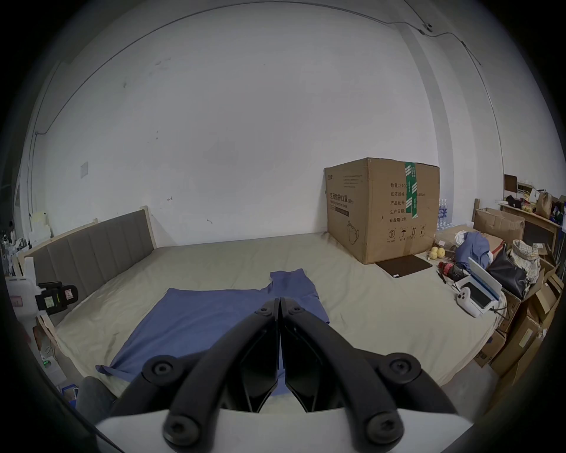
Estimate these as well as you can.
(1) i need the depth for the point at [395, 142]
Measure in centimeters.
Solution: 116.1 centimeters
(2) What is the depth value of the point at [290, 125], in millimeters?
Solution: 1099 millimeters
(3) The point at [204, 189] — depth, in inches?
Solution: 46.3 inches
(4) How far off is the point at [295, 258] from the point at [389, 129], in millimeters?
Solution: 1376 millimeters
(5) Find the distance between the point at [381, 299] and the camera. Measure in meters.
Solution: 0.484 meters
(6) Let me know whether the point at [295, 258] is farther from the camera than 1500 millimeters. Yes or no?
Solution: no
